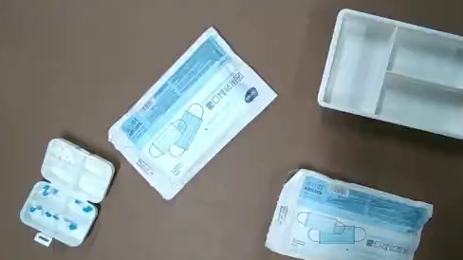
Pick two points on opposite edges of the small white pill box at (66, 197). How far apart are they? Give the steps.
True span ~ 10.8 cm
Edge pixels: (35, 184), (97, 210)
Span in pixels = sqrt((97 - 35)**2 + (210 - 184)**2) = 67 px
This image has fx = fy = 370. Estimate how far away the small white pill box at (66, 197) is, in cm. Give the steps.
Depth = focal length * true span / span in pixels = 370 * 10.8 / 67 = 59.6 cm
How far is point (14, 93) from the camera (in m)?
0.590
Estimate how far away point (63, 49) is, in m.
0.580
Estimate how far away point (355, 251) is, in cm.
59.5
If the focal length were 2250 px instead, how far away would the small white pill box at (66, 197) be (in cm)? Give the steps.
Depth = focal length * true span / span in pixels = 2250 * 10.8 / 67 = 362.7 cm
